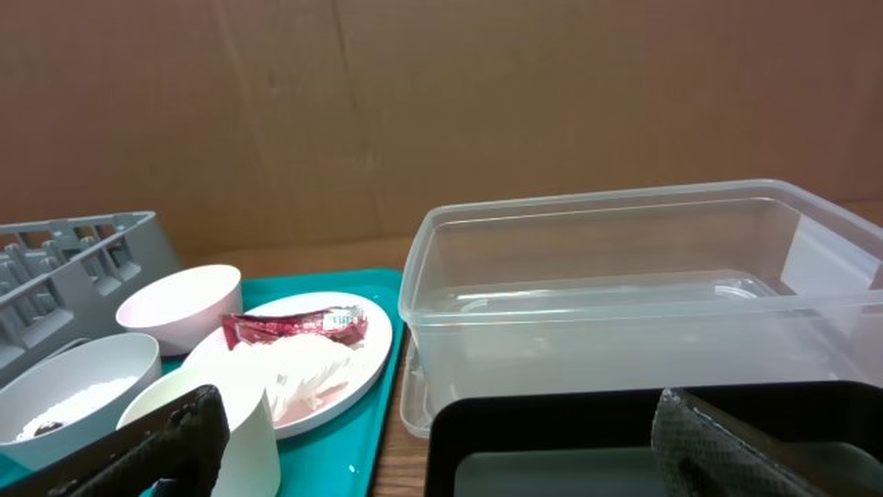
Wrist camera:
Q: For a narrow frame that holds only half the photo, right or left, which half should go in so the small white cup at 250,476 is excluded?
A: right
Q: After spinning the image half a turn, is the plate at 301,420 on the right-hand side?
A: yes
